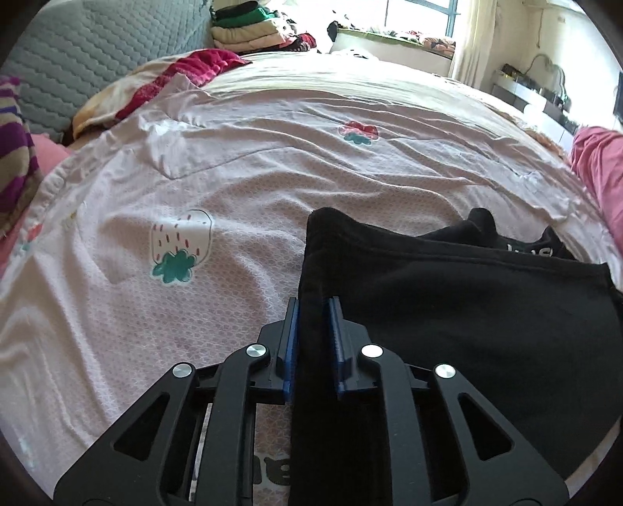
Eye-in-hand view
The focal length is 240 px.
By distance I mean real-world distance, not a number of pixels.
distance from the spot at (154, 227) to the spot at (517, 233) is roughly 359 mm
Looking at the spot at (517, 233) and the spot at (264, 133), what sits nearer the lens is the spot at (517, 233).
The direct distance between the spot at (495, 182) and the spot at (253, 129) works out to 328 mm.
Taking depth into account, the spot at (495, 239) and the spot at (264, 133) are 276 mm apart.
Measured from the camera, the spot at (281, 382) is 66 mm away.
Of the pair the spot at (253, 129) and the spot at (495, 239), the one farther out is the spot at (253, 129).
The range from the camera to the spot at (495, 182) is 243 mm.
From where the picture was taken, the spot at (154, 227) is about 164 mm away.
